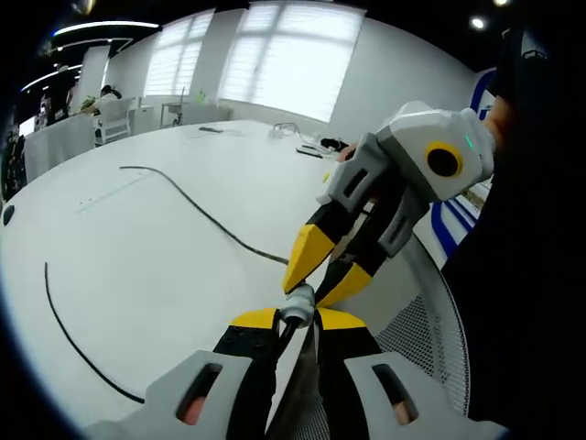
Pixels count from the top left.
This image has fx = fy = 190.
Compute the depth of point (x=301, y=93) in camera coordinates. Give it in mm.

2088 mm.

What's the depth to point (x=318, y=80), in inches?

76.6 in.

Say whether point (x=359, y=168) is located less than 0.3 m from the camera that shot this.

Yes.

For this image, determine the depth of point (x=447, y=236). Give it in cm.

144.9 cm.

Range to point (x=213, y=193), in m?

0.481 m.

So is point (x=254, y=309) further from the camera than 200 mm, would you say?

Yes.

